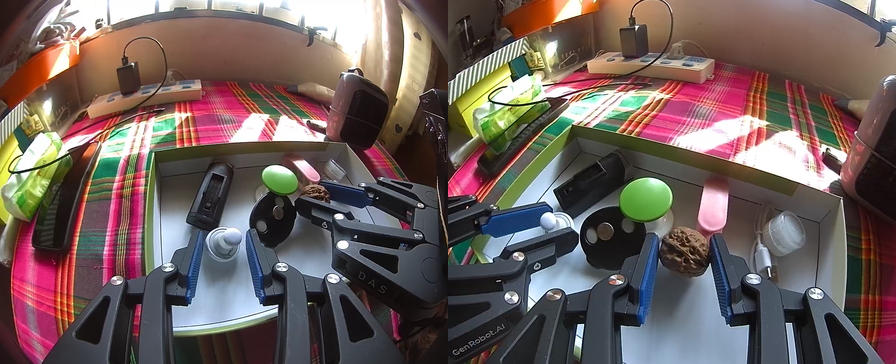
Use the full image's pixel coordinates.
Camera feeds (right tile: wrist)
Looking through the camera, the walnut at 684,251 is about 4.1 inches away.
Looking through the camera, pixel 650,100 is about 10.6 inches away.
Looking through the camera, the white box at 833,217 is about 4.7 inches away.
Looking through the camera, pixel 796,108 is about 10.6 inches away.
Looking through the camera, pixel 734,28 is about 13.7 inches away.
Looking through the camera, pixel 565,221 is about 5.4 inches away.
